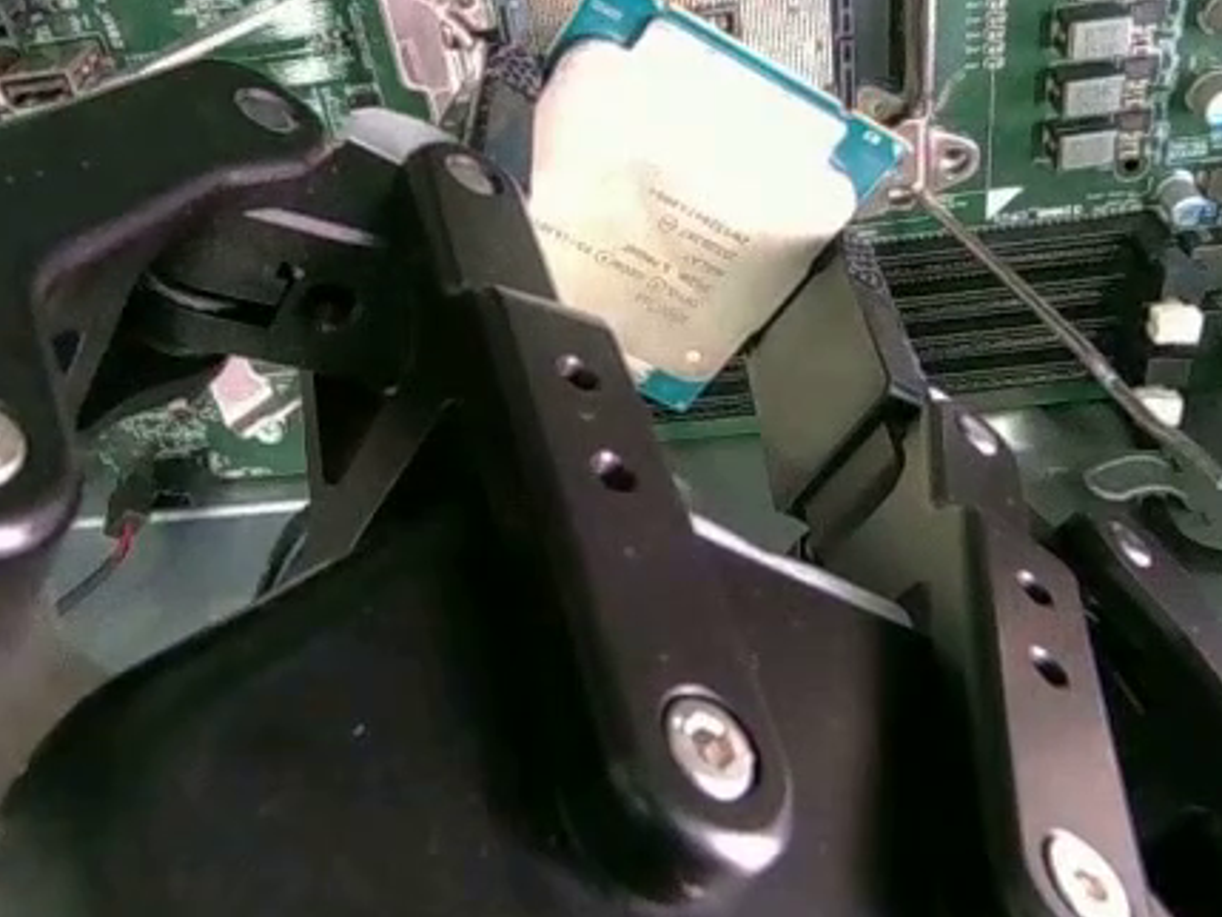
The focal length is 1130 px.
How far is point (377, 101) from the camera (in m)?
0.203
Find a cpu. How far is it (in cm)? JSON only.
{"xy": [676, 209], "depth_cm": 14.8}
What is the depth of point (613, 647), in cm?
6.6
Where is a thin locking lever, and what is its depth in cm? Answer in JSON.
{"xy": [1086, 354], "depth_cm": 21.6}
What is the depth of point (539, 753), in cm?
6.6
